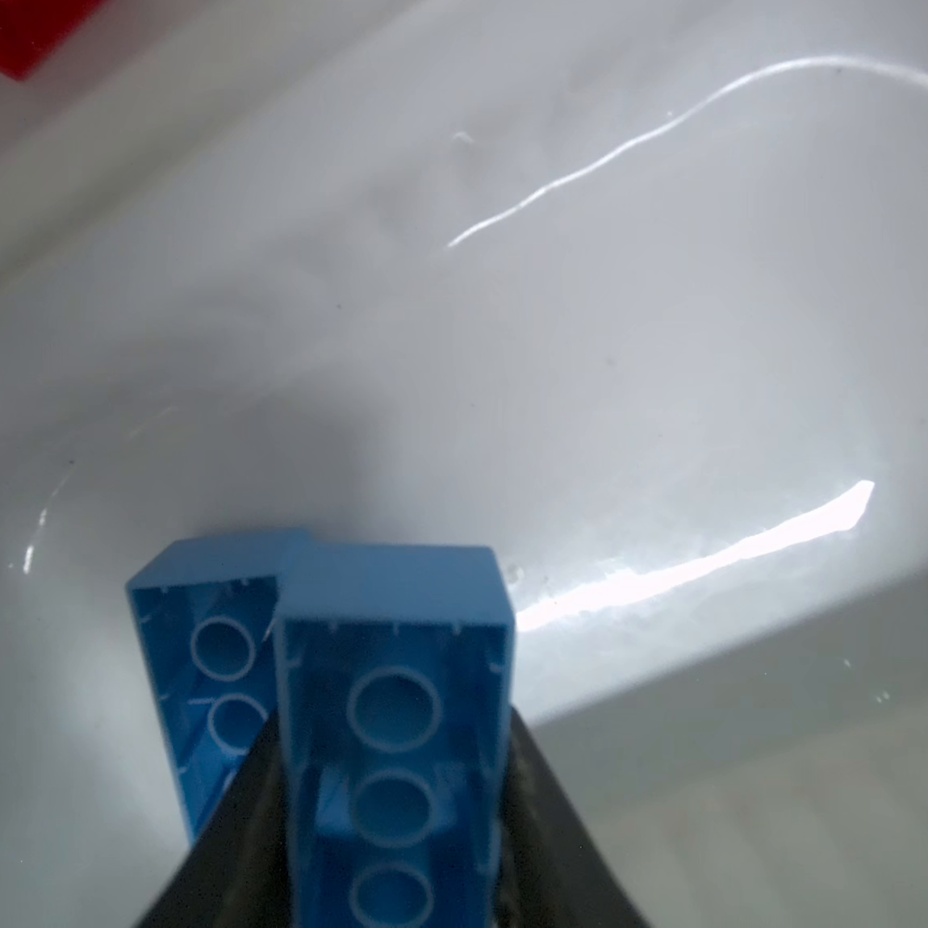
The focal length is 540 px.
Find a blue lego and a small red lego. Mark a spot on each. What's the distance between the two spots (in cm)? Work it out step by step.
Blue lego: pixel (395, 623), depth ≈ 7.4 cm
Small red lego: pixel (2, 8), depth ≈ 9.2 cm
Difference in the image plane ≈ 11.3 cm
Depth difference = 9.2 - 7.4 = 1.8 cm
Distance = sqrt(difference in the image plane^2 + depth difference^2) = sqrt(11.3^2 + 1.8^2) = 11.4 cm
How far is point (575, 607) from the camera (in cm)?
12.2
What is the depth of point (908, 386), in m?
0.105
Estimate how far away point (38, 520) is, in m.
0.122
